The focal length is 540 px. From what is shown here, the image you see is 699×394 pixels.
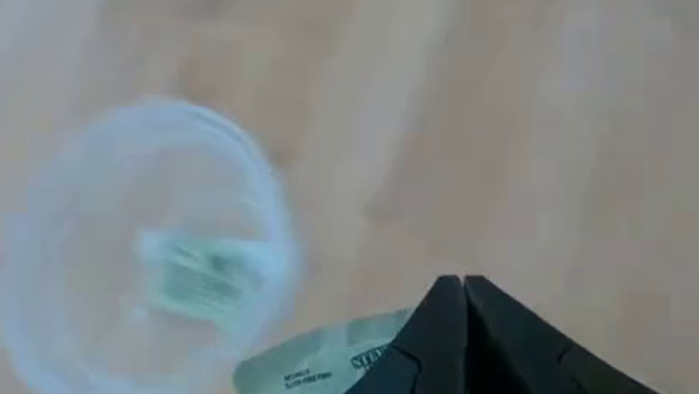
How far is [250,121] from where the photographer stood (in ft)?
0.832

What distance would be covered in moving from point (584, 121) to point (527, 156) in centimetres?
2.6

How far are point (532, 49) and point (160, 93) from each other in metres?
0.177

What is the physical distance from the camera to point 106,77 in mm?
289

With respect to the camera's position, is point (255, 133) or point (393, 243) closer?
point (393, 243)

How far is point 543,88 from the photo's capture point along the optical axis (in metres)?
0.215

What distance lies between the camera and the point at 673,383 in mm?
169

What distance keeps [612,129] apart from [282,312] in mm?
148

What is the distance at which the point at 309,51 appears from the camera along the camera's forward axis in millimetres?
256

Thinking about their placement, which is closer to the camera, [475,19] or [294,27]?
[475,19]

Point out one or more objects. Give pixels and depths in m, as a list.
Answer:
- cup [153, 275]: 0.244 m

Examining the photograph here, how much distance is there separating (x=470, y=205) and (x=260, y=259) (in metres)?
0.089

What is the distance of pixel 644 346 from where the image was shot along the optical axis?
17.5 centimetres

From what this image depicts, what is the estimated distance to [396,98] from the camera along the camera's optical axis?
234mm

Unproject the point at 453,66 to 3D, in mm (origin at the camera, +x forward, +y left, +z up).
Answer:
(230, -45, 56)

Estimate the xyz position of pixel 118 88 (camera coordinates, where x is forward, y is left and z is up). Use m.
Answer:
(0.284, 0.115, 0.055)

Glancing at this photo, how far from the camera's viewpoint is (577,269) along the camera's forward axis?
0.622 ft

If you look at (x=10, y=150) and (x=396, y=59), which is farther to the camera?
(x=10, y=150)
